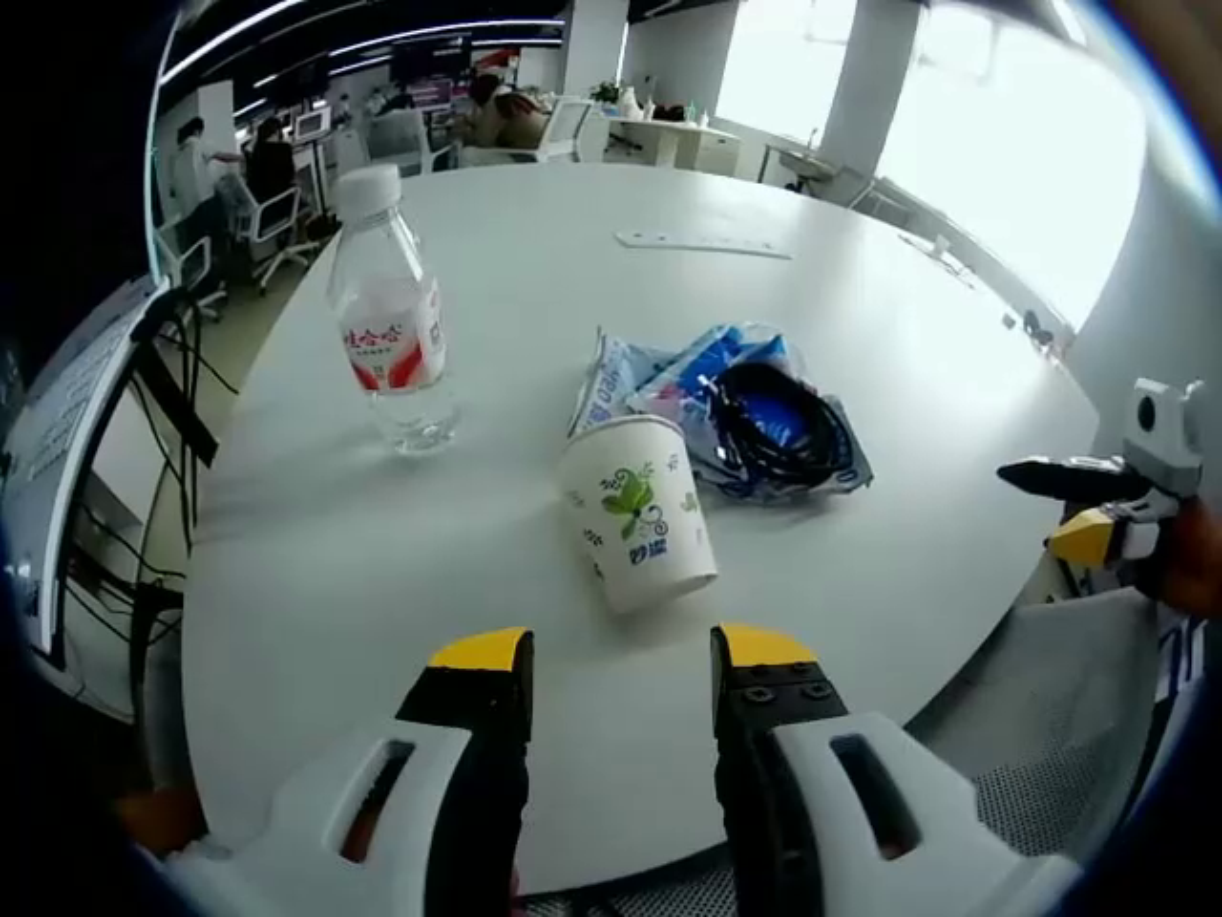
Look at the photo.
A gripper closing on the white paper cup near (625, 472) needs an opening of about 6 cm.
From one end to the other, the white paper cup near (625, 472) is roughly 8 cm.
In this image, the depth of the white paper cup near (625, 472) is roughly 18 cm.
